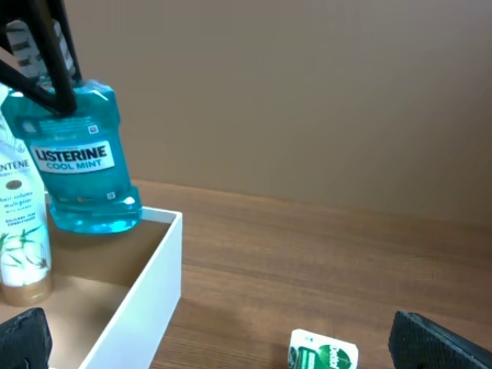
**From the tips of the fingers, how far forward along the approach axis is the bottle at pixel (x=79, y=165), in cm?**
about 17.8 cm

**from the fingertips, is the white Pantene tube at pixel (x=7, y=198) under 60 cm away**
yes

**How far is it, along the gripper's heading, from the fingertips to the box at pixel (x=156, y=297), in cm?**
about 15.4 cm

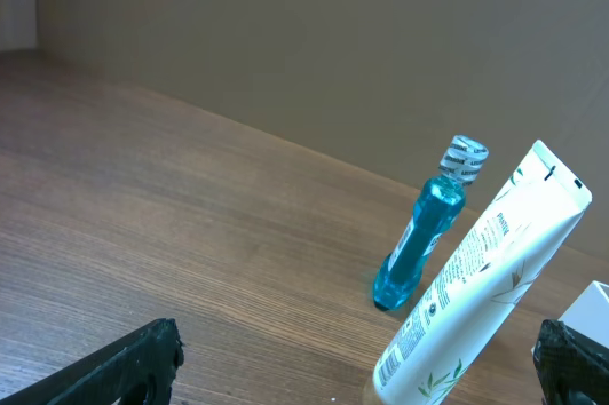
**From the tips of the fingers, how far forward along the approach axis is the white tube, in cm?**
about 7.8 cm

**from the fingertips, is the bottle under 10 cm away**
no

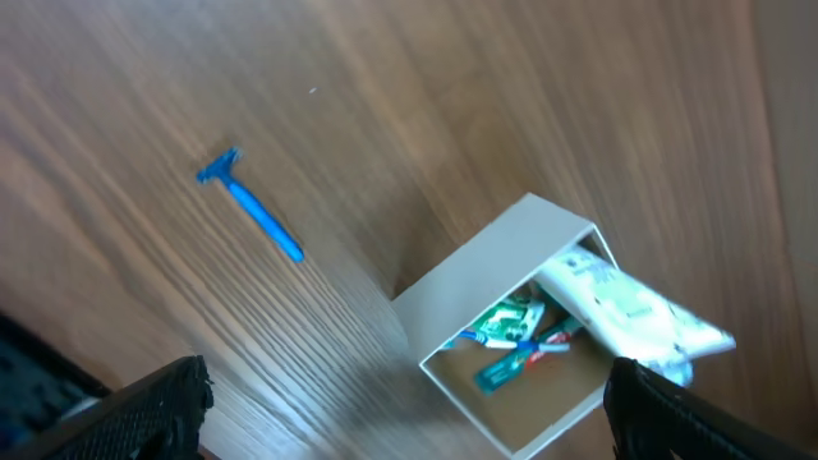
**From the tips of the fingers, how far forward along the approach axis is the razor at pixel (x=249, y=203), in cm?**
about 25.0 cm

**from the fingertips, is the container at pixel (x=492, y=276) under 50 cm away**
yes

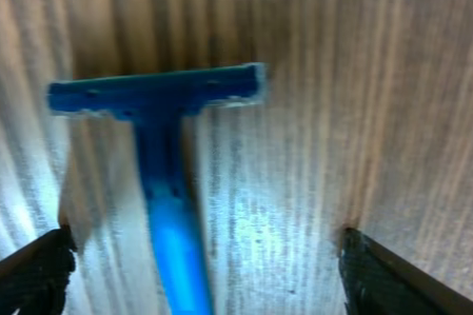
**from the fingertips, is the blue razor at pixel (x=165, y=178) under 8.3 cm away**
yes

